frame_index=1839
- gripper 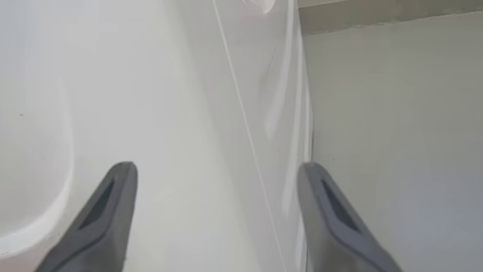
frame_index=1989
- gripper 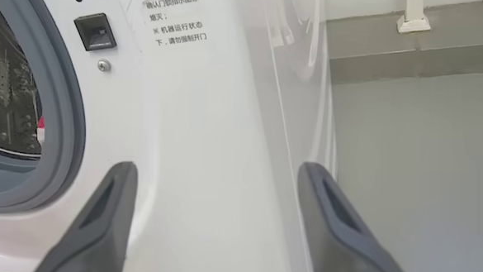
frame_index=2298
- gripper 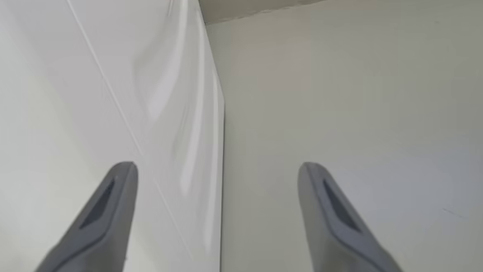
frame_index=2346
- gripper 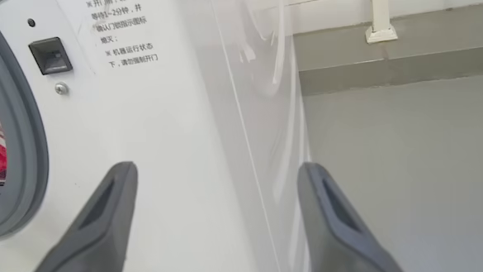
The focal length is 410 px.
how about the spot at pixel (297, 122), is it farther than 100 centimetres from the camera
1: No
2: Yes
1
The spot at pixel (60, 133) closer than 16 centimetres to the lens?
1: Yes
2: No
2
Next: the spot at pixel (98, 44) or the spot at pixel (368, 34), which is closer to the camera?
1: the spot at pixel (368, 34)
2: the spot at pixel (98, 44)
2
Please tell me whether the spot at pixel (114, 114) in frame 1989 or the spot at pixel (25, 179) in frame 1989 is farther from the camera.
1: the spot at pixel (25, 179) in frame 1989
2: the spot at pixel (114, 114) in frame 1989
1
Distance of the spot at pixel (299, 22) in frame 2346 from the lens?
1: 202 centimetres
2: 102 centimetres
2
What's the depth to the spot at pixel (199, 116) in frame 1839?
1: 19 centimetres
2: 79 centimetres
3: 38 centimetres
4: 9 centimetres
1
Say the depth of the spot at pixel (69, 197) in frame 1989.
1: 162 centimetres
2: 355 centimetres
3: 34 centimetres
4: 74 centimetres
3
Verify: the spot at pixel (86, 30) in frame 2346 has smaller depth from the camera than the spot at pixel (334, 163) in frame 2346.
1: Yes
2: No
1
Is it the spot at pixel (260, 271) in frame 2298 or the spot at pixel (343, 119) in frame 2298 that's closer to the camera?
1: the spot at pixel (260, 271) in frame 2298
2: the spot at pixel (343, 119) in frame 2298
1
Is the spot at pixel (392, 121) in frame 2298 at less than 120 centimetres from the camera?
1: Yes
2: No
1
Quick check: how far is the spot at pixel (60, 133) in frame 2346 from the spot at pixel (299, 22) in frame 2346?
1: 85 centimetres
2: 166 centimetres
1
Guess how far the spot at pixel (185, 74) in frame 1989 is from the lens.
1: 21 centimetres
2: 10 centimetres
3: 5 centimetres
1
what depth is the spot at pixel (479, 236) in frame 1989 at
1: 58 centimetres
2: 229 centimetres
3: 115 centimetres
1
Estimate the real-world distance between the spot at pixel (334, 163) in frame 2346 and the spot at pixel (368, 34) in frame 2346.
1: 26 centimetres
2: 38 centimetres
2
